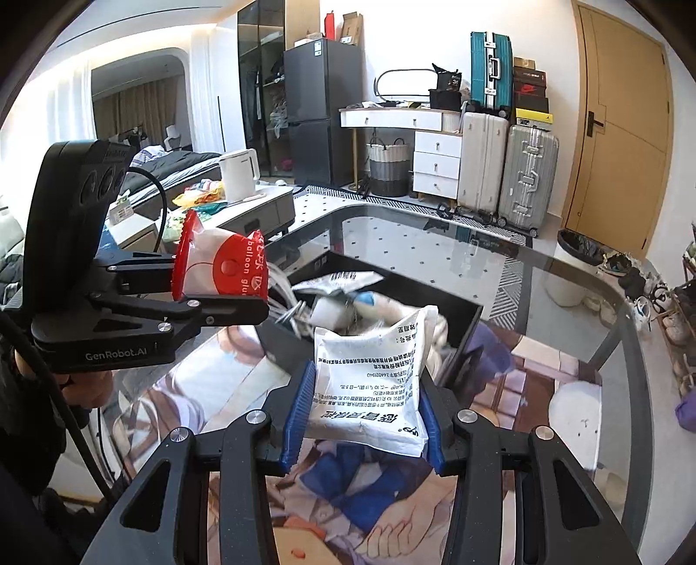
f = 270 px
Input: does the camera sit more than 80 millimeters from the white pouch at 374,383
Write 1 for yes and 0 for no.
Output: 1
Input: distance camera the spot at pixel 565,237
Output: 929 millimeters
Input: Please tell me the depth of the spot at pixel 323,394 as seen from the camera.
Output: 115 millimeters
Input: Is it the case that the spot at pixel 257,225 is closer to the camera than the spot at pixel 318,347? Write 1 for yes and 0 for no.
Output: 0
